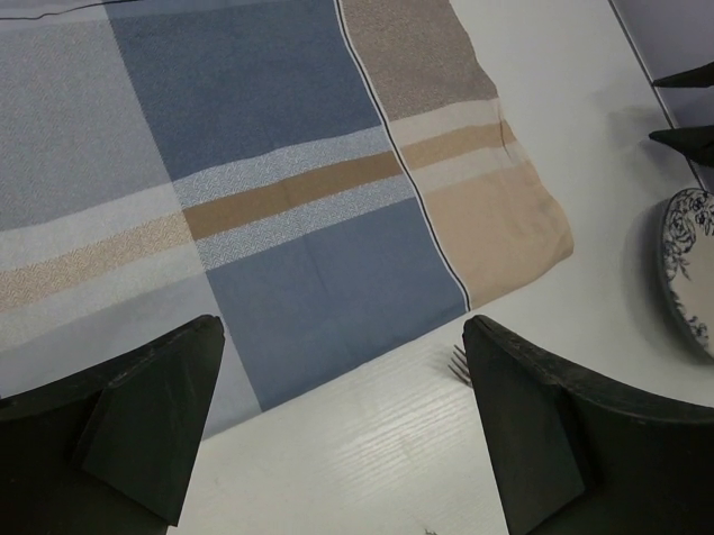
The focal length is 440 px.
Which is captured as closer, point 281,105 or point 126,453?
point 126,453

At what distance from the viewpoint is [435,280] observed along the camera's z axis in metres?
0.411

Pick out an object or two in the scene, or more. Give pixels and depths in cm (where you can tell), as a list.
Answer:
- fork tines (458,361)
- placemat (280,190): 38.2 cm
- plate (689,270): 51.8 cm

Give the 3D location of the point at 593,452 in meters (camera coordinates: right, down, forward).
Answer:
(0.038, 0.030, 0.069)

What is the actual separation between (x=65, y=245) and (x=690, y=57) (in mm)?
765

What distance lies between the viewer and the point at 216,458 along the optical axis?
324mm

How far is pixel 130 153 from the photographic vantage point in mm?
350

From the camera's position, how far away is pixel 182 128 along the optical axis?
1.205ft

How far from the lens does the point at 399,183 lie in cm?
42.1

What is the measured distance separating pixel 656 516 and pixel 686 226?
0.590 m

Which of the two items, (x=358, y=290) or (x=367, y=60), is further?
(x=367, y=60)

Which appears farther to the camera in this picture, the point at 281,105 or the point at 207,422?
the point at 281,105

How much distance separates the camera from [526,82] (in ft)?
1.678

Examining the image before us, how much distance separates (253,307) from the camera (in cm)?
35.4

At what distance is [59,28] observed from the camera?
1.163 ft

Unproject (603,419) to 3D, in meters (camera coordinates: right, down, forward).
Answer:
(0.037, 0.023, 0.066)

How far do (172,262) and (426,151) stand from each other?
26.1 centimetres

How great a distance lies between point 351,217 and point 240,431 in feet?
0.656
